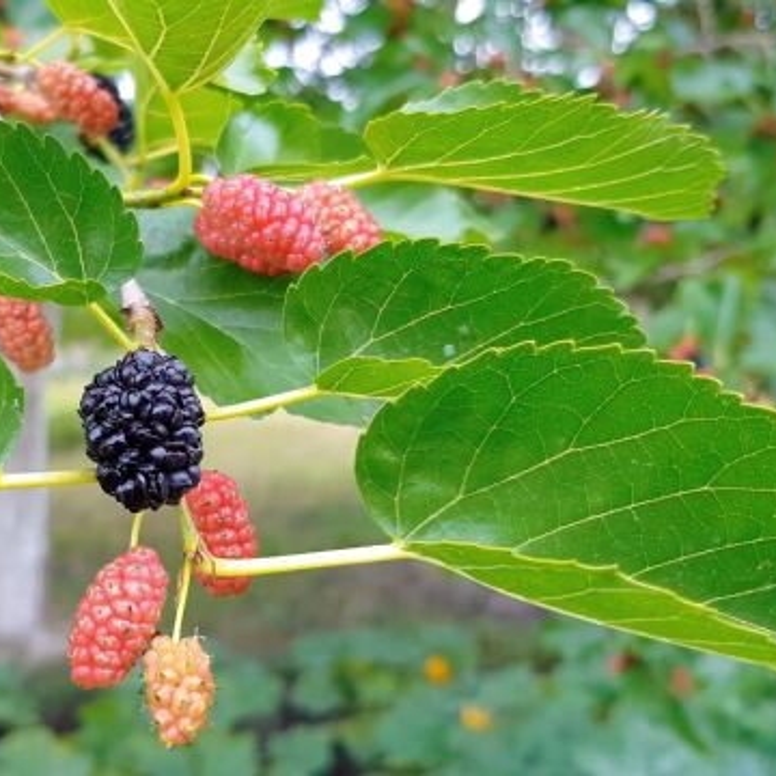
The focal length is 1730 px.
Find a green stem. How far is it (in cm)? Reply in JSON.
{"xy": [302, 561], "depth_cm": 24.1}
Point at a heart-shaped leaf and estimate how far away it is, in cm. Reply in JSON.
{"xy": [440, 313], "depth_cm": 25.6}
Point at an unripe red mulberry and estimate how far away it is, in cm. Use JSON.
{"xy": [117, 619], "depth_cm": 23.9}
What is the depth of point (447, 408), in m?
0.243
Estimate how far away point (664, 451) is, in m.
0.235
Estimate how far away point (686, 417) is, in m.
0.233
